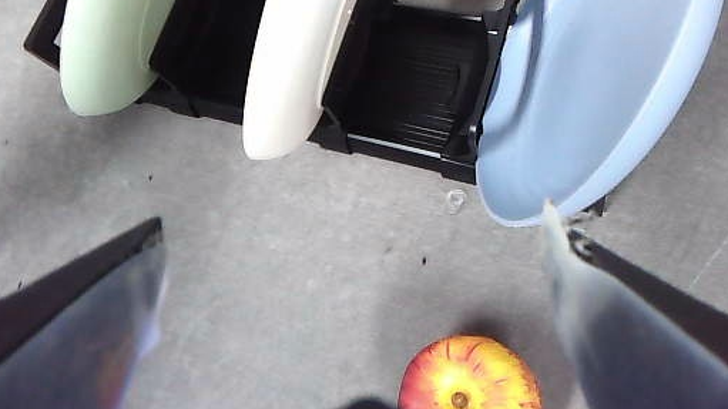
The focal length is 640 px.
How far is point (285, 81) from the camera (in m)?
0.30
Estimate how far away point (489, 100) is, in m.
0.41
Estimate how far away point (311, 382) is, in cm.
39.0
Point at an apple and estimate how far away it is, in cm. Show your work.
Position in the image: (469, 392)
Opposite edges: (399, 396), (539, 396)
Size in the image = 539 − 399 = 140 px
Real size ≈ 6.8 cm
Distance = focal length × real size ÷ size in the image = 640 × 6.8 ÷ 140 = 31.1 cm
